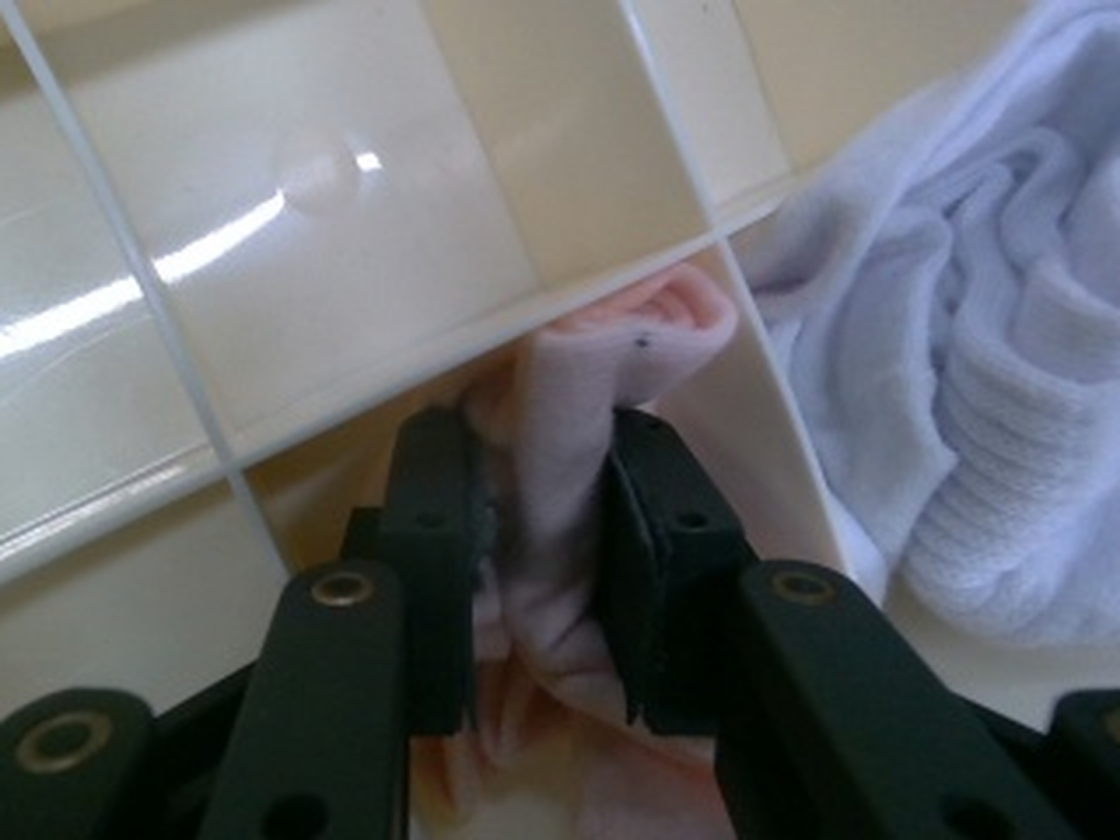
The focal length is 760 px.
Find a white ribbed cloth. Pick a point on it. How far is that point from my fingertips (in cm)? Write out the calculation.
Where the fingertips would meet: pixel (524, 470), depth: about 11.4 cm
White ribbed cloth: pixel (974, 264), depth: about 8.5 cm
Ahead = object depth - fingertip depth = 8.5 - 11.4 = -2.9 cm
Right of the fingertips: about 4.9 cm
Down from the fingertips: about -2.5 cm
Straight-line distance = sqrt(ahead^2 + right^2 + down^2) = sqrt((-2.9)^2 + 4.9^2 + (-2.5)^2) = 6.2 cm
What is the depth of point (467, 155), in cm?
12.2
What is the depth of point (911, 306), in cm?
8.5
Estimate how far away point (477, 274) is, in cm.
12.4
